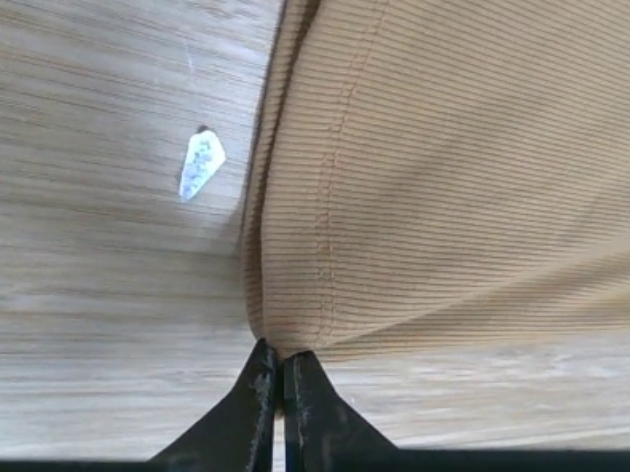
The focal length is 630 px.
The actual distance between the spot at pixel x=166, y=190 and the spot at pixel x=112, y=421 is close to 6.3 centimeters.
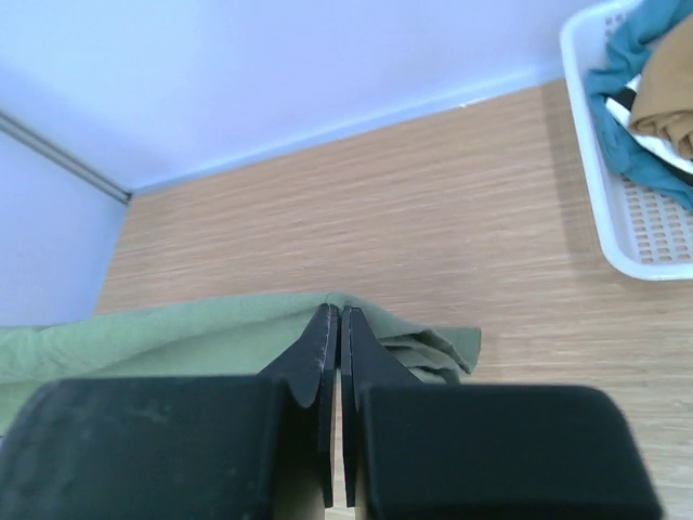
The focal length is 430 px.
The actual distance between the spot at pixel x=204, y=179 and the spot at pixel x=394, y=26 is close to 49.8 centimeters.
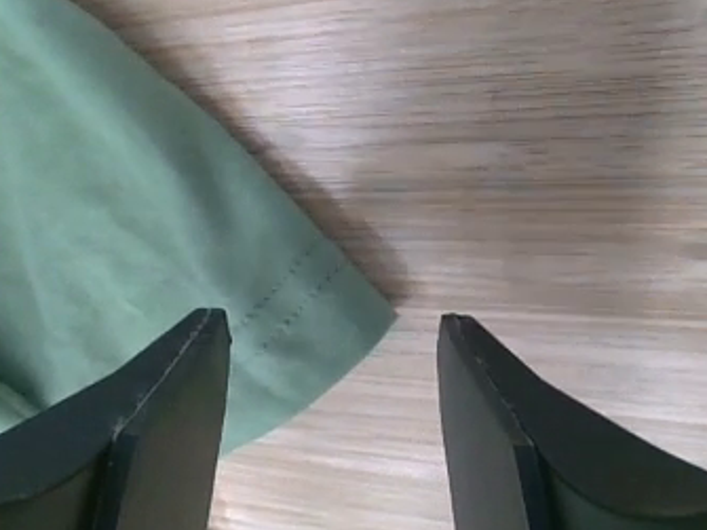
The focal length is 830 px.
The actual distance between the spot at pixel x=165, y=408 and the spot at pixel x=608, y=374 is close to 9.6 centimeters.
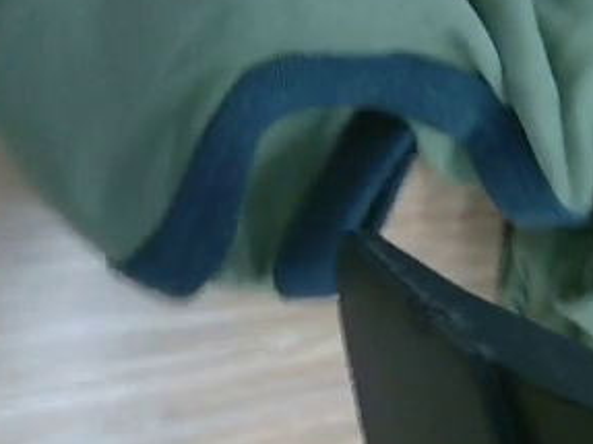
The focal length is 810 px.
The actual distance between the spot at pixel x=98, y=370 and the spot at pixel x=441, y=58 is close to 10.6 centimeters.
